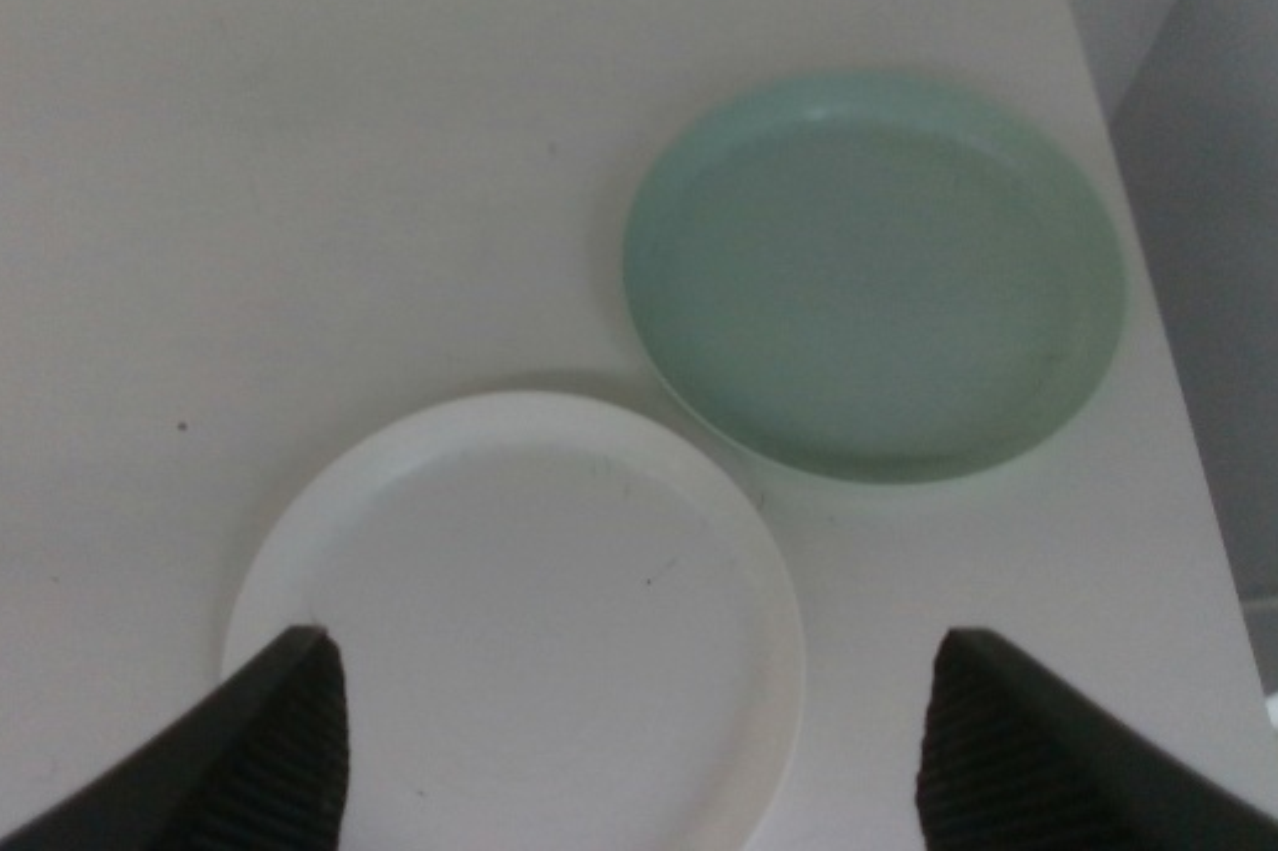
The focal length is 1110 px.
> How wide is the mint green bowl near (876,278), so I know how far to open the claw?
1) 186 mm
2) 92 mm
1
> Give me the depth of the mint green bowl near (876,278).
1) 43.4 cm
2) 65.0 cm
1
